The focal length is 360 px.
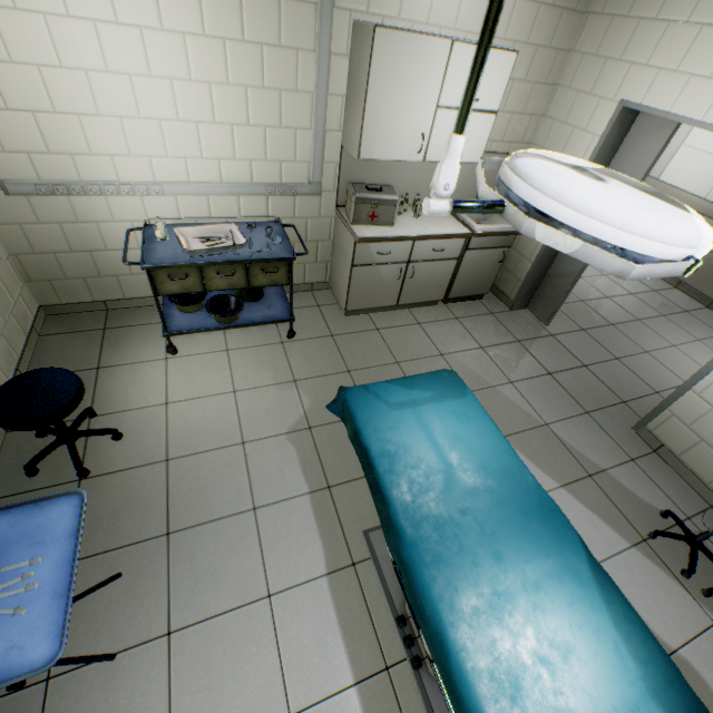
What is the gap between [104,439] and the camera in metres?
2.48

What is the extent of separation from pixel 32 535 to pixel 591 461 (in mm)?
3529

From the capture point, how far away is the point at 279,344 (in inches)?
133

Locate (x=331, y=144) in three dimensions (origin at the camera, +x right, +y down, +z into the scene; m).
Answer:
(-0.22, -1.84, 3.09)

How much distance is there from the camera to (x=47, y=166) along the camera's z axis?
254 cm

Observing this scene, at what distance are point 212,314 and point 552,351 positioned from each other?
3474mm

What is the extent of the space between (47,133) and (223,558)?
3.02 m

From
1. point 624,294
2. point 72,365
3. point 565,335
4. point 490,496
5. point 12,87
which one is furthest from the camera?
point 624,294

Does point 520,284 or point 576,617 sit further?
point 520,284

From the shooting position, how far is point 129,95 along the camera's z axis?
7.98 feet

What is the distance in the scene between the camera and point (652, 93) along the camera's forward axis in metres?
2.72

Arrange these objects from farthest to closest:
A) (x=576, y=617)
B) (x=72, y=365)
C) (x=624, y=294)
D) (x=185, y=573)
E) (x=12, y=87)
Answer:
(x=624, y=294), (x=72, y=365), (x=12, y=87), (x=185, y=573), (x=576, y=617)

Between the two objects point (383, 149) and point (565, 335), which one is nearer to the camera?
point (383, 149)

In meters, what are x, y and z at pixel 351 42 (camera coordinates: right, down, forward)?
(-0.04, -2.33, 2.64)

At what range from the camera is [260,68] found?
101 inches

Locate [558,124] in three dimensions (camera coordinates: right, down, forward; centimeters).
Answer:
(196, -225, 345)

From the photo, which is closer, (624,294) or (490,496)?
(490,496)

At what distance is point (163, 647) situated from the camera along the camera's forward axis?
1761 millimetres

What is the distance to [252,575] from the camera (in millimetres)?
2027

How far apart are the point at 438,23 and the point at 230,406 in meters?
3.39

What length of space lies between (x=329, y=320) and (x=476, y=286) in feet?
5.92

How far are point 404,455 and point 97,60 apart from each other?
10.1 ft

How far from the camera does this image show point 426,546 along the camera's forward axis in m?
1.41
